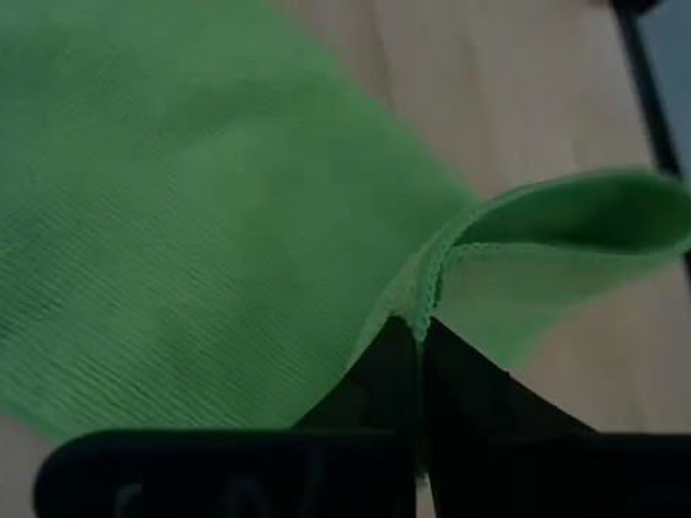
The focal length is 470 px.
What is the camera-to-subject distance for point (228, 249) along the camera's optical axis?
152 mm

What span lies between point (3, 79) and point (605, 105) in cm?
24.8

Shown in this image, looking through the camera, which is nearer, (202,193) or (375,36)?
(202,193)

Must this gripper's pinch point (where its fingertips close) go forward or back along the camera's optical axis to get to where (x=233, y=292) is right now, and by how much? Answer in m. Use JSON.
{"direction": "forward", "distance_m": 0.042}

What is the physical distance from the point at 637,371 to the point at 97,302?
21.9cm

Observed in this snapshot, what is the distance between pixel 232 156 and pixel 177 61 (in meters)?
0.036

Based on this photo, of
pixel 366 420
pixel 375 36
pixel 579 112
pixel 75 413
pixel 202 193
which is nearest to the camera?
pixel 366 420

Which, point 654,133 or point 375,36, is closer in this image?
point 375,36

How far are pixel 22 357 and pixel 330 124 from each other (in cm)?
11.9

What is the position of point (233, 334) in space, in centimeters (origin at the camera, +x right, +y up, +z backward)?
(-3.5, -2.4, -14.8)

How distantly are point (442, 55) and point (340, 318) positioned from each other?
0.401 feet

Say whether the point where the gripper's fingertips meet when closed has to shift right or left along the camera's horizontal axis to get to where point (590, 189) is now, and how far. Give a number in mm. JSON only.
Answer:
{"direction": "right", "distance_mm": 55}

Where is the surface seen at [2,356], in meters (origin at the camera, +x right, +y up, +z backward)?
(-0.090, -0.026, -0.127)

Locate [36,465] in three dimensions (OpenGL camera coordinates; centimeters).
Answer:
(-8.0, -5.4, -12.6)

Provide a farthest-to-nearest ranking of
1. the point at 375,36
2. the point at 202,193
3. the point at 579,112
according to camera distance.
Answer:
1. the point at 579,112
2. the point at 375,36
3. the point at 202,193

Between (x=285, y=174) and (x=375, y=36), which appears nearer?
(x=285, y=174)

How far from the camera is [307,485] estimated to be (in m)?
0.035

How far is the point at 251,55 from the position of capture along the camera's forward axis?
167mm

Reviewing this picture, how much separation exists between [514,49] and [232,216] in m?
0.155

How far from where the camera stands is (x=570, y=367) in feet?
0.629

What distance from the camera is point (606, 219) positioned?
14.2cm

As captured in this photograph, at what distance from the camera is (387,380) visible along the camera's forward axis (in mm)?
72

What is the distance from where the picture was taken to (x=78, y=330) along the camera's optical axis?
134 mm

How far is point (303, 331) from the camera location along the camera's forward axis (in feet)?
0.510

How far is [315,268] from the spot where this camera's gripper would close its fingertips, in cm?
6.2

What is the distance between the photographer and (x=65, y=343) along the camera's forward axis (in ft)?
0.436

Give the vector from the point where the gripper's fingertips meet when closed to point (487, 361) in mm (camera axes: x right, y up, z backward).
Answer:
(7, 2, 29)
